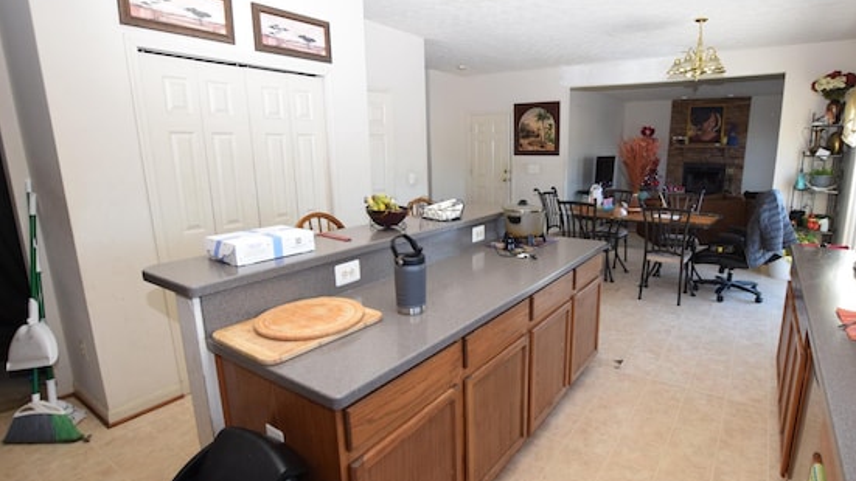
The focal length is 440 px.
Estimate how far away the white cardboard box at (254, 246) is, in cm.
156.5
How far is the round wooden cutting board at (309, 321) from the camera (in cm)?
143.1
